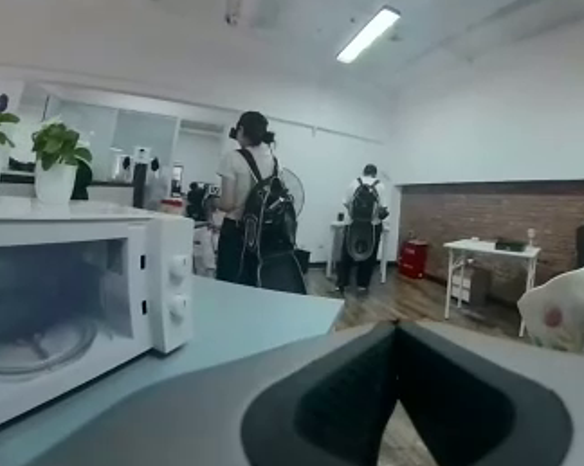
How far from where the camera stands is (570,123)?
4.767ft

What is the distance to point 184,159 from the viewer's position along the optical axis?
3985mm

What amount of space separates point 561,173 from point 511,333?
1590mm

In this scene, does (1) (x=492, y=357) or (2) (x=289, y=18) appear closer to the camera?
(1) (x=492, y=357)

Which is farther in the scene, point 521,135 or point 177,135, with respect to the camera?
point 177,135

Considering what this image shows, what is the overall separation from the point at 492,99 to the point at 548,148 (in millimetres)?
943

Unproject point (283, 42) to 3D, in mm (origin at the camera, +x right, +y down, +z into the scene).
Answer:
(-299, -2801, 3576)

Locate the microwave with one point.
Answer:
[27,313]

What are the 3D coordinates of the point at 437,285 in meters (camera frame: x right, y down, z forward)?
(1.852, 0.763, 3.275)

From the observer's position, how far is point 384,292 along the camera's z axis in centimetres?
315.2

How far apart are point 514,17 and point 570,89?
3.269 ft

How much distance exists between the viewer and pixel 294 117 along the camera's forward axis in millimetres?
3864

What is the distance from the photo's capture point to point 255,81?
364.4 centimetres

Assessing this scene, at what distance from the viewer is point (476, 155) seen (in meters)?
2.570

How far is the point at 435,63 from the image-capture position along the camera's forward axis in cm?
291.4

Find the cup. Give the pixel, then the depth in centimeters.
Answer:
(579,310), 13.7 centimeters

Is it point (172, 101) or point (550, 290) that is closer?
point (550, 290)

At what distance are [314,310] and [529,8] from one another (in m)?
3.211

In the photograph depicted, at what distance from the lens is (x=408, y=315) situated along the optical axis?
8.205 ft
